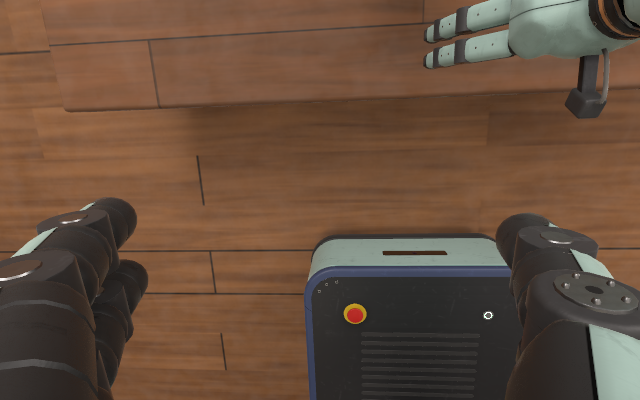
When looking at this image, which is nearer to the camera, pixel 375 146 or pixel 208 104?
pixel 208 104

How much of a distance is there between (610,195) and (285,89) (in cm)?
87.0

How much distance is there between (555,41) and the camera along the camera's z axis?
0.892 feet

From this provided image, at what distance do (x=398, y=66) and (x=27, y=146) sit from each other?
1.03 meters

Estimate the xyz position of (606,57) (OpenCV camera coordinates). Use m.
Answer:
(0.223, -0.111, 0.261)

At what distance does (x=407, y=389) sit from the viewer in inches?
29.41

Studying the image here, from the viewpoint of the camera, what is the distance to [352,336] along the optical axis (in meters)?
0.72

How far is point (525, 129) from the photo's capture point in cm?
82.9

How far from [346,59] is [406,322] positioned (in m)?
0.53

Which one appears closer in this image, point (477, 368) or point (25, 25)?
point (477, 368)

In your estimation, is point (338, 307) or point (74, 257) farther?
point (338, 307)

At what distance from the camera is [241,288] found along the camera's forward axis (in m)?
1.01

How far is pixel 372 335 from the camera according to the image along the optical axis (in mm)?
716

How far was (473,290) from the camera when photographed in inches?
26.47

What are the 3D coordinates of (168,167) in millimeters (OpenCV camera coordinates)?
(-417, -90, 924)

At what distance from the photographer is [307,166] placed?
35.21 inches

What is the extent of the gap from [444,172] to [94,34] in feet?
2.60

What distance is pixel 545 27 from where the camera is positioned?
0.26 meters

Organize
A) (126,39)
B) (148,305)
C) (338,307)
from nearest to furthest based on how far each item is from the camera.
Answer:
(126,39) < (338,307) < (148,305)

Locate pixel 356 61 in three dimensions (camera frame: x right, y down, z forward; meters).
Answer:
(0.059, -0.223, 0.539)

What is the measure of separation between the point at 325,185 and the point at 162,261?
54.4 centimetres

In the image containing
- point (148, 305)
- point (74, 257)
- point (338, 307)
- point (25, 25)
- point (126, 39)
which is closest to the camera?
point (74, 257)

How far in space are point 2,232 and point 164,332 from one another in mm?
571
